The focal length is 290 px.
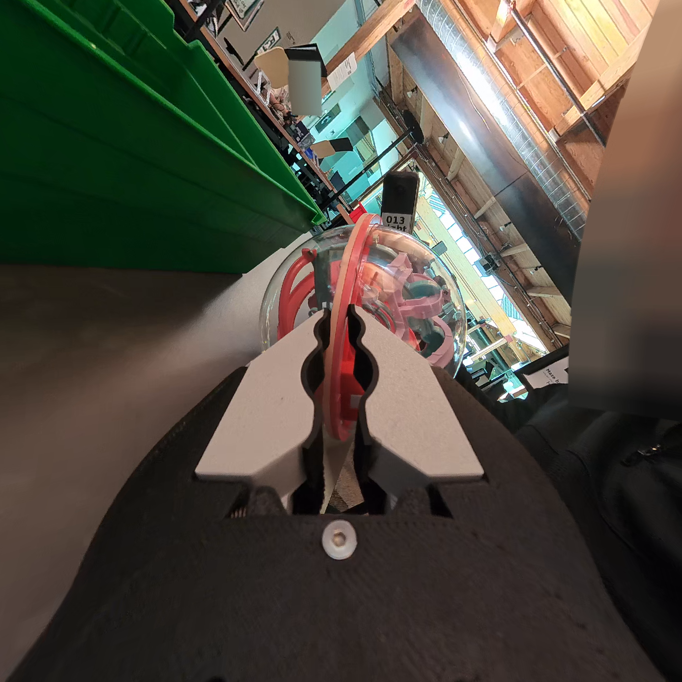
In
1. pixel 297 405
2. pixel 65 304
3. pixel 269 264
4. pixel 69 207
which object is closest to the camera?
pixel 297 405

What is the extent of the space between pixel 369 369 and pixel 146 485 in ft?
0.218

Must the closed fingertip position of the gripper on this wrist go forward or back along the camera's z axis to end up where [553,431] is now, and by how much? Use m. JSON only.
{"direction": "forward", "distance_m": 0.149}

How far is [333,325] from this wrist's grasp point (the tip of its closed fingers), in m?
0.020

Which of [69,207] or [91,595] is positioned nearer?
[91,595]

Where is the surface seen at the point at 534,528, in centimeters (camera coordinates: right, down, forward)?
(3.7, 3.5, 5.4)

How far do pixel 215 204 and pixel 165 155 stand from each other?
0.154 ft

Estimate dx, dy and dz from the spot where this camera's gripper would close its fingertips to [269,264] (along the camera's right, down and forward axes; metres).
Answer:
(-0.096, -0.086, 0.231)

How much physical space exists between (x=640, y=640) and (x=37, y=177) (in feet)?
1.137

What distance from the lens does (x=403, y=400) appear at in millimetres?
82

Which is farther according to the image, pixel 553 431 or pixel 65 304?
pixel 553 431

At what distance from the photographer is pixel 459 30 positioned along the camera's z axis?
306.3 centimetres

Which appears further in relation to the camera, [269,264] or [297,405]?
[269,264]

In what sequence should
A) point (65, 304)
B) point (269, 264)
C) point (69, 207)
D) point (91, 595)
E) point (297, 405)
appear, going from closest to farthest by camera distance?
point (91, 595) < point (297, 405) < point (69, 207) < point (65, 304) < point (269, 264)

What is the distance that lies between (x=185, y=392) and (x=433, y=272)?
6.35 inches

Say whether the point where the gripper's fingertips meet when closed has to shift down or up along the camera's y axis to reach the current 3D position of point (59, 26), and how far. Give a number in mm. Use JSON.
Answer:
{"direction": "up", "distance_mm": 56}

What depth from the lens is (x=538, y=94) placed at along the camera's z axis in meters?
3.318

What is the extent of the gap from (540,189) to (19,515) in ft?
15.786

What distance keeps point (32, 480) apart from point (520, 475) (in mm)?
144

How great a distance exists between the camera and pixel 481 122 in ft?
11.955

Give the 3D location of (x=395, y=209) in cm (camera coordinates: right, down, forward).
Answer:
(7.0, -17.0, 37.0)

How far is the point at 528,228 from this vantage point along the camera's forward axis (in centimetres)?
375.4

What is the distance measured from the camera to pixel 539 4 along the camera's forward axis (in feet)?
9.658

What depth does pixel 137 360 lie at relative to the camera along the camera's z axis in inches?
5.82

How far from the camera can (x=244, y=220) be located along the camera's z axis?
195 mm

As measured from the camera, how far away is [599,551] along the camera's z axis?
0.625 ft

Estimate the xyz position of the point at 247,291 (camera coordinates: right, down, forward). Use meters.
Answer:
(-0.094, -0.050, 0.289)
